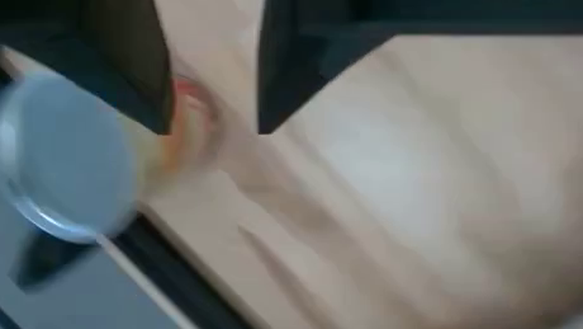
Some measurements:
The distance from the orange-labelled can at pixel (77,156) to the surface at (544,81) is 21.9 centimeters.
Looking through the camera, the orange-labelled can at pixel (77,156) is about 16.2 centimeters away.
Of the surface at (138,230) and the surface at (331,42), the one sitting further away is the surface at (138,230).
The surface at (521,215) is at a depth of 23.2 centimeters.
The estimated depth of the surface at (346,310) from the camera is 26.3 centimeters.
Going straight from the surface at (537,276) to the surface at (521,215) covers 3.8 centimeters.
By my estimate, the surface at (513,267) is 24.0 centimeters from the camera.
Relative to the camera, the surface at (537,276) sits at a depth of 23.9 centimeters.
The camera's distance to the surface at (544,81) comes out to 21.5 centimeters.
